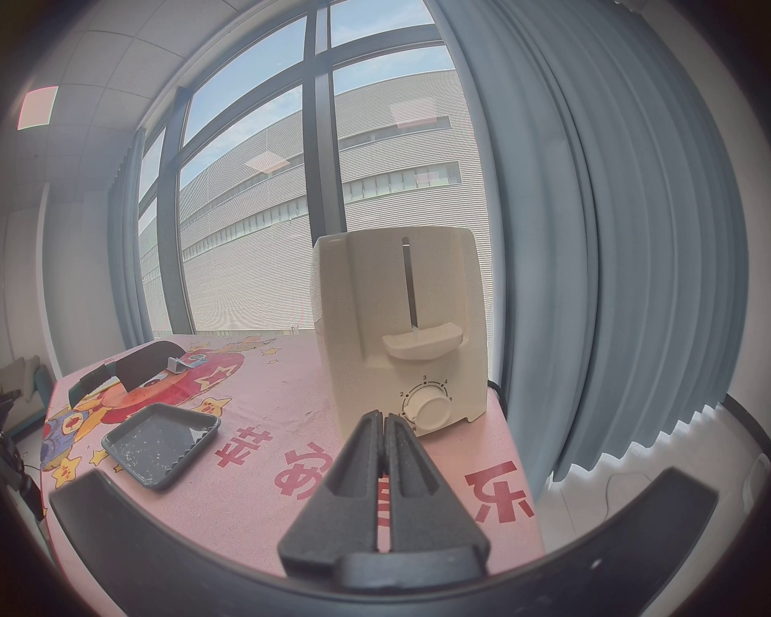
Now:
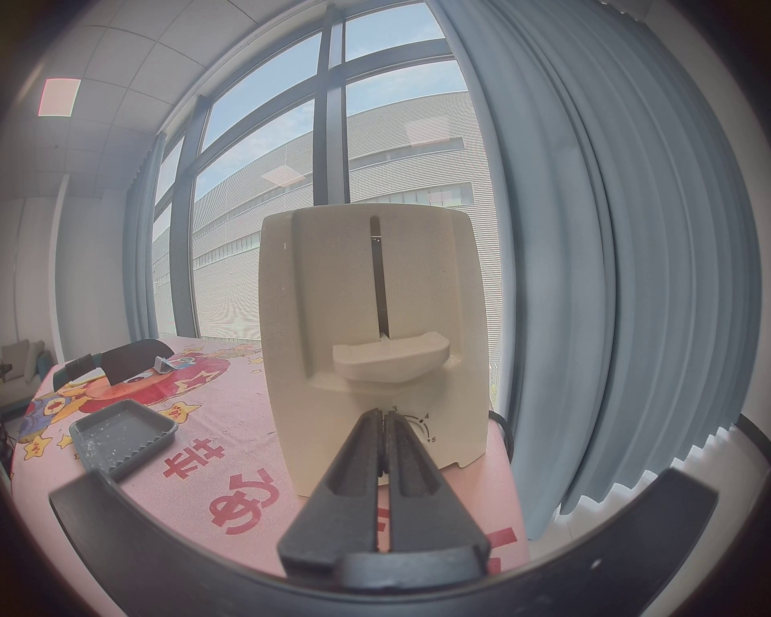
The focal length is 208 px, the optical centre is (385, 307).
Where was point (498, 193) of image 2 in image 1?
[486, 179]
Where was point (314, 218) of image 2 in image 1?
[362, 240]
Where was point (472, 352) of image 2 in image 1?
[475, 333]
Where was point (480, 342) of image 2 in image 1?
[481, 326]
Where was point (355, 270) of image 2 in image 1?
[393, 280]
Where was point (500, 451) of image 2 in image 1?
[497, 410]
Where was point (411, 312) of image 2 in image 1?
[433, 308]
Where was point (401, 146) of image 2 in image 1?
[388, 127]
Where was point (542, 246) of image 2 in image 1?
[527, 230]
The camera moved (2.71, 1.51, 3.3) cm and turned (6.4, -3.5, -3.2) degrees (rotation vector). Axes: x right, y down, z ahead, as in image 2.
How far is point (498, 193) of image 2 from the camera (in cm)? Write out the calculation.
Match in image 1: (486, 179)
Lens distortion: too large to triangulate
Estimated depth ≈ 41.1 cm
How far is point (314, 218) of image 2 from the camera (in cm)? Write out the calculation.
Match in image 1: (362, 240)
Lens distortion: small
Corrected for the turn = (362, 240) rotated by (-6.4, 3.5, 3.2) degrees = (378, 264)
Parallax in x = 378 − 314 = 64 px
Pixels from centre = 378 − 385 = -7 px
Depth = (focal length × move right − pixels from centre × move ahead) ÷ parallax = (208 × 2.71 − (-7) × 3.3) ÷ 64 = (563.68 − (-23.1)) ÷ 64 = 586.78 ÷ 64 = 9.2 cm
